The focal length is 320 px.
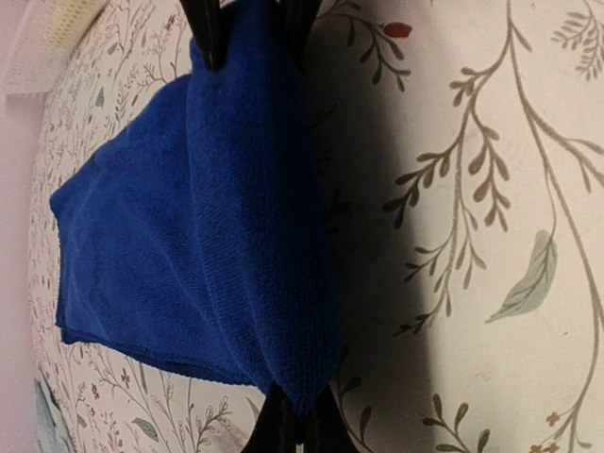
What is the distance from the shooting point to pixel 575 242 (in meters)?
0.06

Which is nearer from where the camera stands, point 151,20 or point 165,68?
point 165,68

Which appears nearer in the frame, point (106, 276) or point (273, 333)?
point (273, 333)

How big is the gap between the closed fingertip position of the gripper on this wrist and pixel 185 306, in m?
0.06

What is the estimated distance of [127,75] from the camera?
0.704ft

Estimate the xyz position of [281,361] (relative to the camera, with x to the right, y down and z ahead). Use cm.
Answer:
(-0.4, 3.5, 7.5)

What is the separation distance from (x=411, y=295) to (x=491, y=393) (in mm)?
38

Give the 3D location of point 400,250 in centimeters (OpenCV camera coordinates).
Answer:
(2.9, 0.8, 9.0)

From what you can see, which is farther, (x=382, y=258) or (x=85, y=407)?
(x=85, y=407)

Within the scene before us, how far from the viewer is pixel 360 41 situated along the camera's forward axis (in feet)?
0.34

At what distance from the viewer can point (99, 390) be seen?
20.6 centimetres

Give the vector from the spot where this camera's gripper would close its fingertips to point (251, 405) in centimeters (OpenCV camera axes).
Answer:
(-2.0, 2.3, 2.2)

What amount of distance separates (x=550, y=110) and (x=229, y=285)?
0.10 meters

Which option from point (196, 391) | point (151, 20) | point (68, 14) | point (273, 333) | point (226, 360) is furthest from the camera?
point (68, 14)

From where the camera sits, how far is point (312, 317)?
78mm

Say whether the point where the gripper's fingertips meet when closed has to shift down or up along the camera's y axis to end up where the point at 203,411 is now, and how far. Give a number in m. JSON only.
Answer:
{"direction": "down", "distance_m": 0.039}

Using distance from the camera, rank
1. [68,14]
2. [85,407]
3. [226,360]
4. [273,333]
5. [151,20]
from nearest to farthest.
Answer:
[273,333] → [226,360] → [151,20] → [85,407] → [68,14]

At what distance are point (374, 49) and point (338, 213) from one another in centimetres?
5.9

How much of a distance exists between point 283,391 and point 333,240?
49 mm

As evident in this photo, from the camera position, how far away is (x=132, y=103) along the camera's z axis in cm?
20.0

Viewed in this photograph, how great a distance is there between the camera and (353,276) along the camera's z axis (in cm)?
9.8

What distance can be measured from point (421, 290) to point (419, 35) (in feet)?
0.27

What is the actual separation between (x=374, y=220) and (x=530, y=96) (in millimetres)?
61

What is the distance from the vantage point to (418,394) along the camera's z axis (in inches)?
3.21

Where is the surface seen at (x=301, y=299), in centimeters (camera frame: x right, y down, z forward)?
(0.1, 1.9, 7.9)

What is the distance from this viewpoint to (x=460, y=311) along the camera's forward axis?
7.9 cm

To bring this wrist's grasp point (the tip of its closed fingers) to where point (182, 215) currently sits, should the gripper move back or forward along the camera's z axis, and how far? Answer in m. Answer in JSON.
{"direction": "forward", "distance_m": 0.037}
